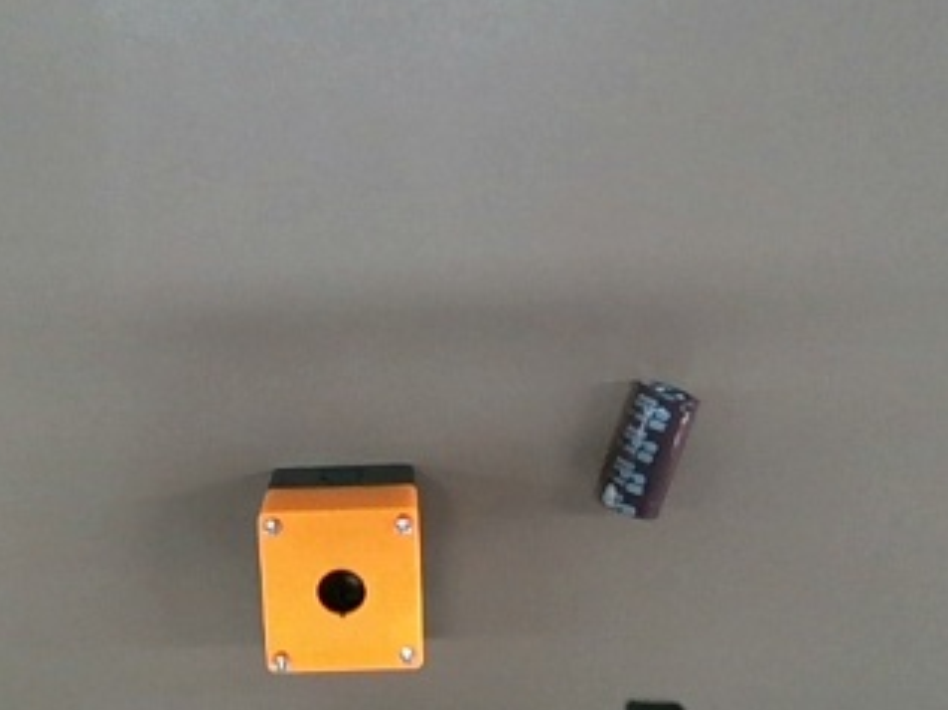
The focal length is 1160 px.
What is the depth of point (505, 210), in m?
0.547
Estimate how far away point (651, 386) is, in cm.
55.3
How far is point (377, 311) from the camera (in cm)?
55.7
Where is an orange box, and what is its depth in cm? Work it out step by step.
Pixel: (341, 529)
Edge pixels: (337, 470), (342, 670)
Size in pixels = √((342 - 337)² + (670 - 470)²) = 200 px
True size ≈ 9.2 cm
Depth = focal length · true size / size in pixels = 1160 · 9.2 / 200 = 53.4 cm
